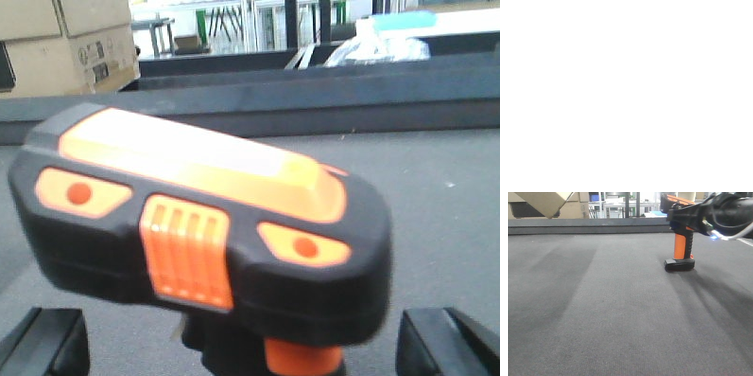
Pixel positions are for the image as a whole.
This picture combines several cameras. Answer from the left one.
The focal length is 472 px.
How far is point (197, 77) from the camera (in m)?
0.94
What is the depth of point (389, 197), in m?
0.49
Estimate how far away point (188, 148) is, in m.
0.14
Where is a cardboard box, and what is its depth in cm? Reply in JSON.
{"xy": [93, 52], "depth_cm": 80.1}
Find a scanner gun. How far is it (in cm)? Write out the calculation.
Position in the image: (202, 237)
Opposite edges: (29, 239), (374, 332)
Size in the image = sqrt((374 - 29)^2 + (332 - 239)^2) = 357 px
Physical size ≈ 9.3 cm
Depth = focal length * physical size / size in the image = 472 * 9.3 / 357 = 12.3 cm
